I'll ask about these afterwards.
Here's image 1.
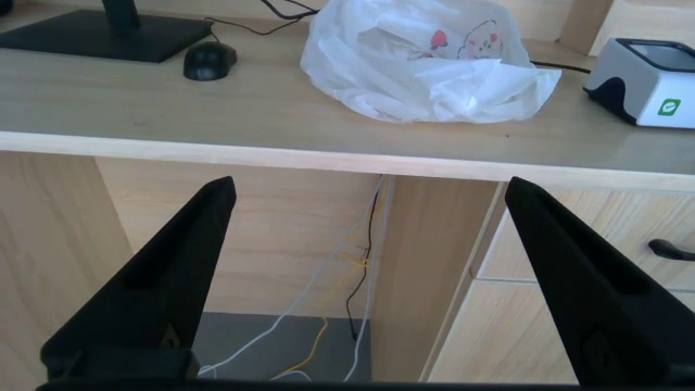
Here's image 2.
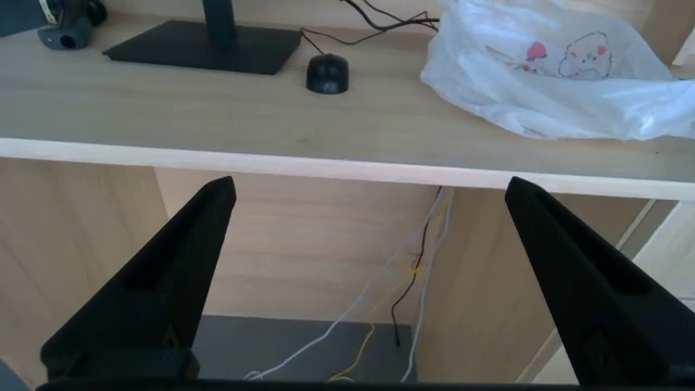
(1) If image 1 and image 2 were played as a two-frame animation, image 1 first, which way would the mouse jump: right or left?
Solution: Right.
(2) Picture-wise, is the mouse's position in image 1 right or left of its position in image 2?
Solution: Left.
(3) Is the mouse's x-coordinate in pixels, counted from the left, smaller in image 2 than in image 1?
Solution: No.
